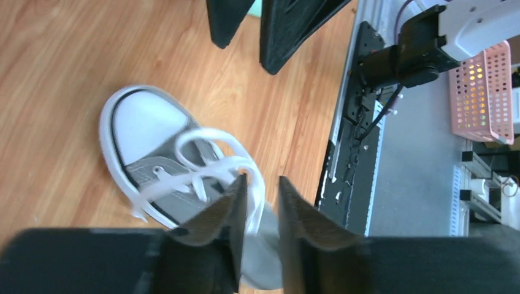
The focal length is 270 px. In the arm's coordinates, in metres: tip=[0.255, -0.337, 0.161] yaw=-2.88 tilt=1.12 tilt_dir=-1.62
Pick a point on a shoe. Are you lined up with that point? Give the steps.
Shoe: at (174, 173)
Spot straight below the gripper: (197, 182)
Error right in the image ≈ -0.019 m
Error up in the image ≈ 0.008 m
Image right, in the arm's axes = (cos(yaw), sin(yaw)) = (cos(-2.88), sin(-2.88)) = (-0.966, -0.259)
Image up, in the arm's axes = (-sin(yaw), cos(yaw)) = (0.259, -0.966)
Move = error right · image right + error up · image up = -0.019 · (-0.966, -0.259) + 0.008 · (0.259, -0.966) = (0.020, -0.003) m
New position = tip + move = (0.255, -0.337) + (0.020, -0.003) = (0.275, -0.340) m
Distance to move = √(0.020² + (-0.003)²) = 0.02022 m
Lined up (within 0.02 m)? 0.02022 ≥ 0.02, so no
